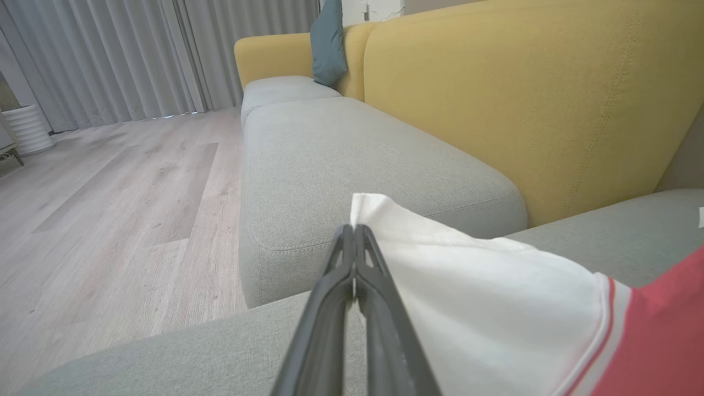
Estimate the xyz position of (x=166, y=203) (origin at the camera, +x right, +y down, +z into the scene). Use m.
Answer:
(-0.865, -0.029, 1.232)

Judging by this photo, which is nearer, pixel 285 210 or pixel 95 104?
pixel 285 210

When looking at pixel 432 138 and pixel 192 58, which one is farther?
pixel 192 58

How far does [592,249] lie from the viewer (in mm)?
308

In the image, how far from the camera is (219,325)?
10.97 inches

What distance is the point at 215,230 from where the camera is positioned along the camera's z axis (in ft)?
3.391

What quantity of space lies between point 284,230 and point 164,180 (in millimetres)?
1403

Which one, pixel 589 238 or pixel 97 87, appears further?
pixel 97 87

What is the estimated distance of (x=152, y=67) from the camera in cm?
269.2

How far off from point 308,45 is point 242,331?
8.056 feet

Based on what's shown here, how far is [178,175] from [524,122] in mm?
1649

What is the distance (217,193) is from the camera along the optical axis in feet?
4.232

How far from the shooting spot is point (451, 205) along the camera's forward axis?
477 millimetres

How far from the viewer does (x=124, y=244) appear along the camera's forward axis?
98.1 centimetres

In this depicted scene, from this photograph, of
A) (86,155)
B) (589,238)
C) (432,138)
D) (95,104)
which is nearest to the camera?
(589,238)

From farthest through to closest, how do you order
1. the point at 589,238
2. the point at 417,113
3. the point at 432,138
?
the point at 417,113, the point at 432,138, the point at 589,238

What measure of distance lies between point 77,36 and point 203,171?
2.470 m

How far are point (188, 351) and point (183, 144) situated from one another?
7.068 ft

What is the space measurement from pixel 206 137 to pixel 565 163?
229.3cm

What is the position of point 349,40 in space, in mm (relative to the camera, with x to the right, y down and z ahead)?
(-17, -902, 1411)

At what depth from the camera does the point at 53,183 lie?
1530 millimetres

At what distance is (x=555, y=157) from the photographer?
1.641ft

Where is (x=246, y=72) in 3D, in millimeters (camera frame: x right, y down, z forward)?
(-922, -1193, 2296)
